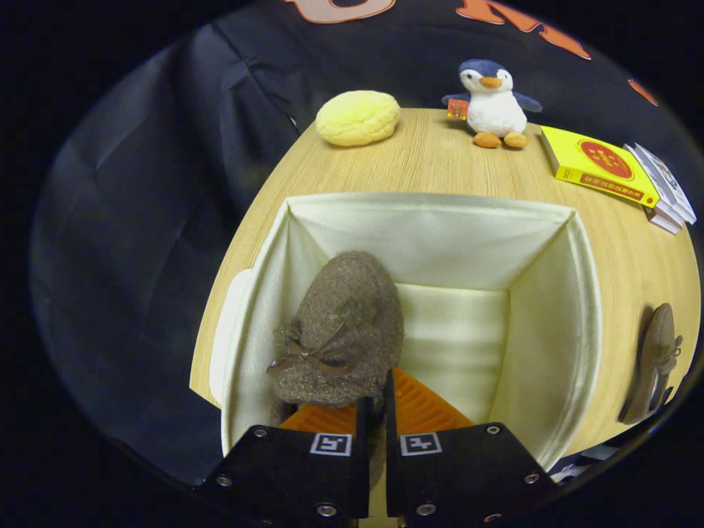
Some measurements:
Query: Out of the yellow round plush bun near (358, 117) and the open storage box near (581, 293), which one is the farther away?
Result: I'd go with the yellow round plush bun.
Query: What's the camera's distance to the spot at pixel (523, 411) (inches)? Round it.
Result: That's 4 in.
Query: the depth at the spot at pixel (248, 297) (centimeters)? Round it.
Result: Looks like 14 cm.
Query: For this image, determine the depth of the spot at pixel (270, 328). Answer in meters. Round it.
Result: 0.15 m.
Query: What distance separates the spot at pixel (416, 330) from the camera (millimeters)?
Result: Approximately 237 mm.
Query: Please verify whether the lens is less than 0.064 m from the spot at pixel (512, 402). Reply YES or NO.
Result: NO
